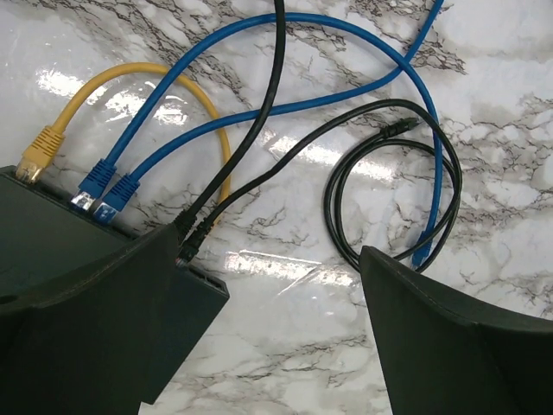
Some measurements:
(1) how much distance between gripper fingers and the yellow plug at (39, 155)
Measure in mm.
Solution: 147 mm
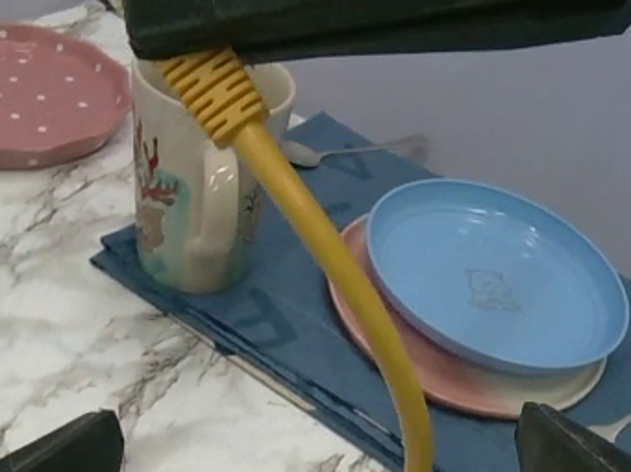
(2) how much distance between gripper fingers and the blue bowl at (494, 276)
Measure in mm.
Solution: 415 mm
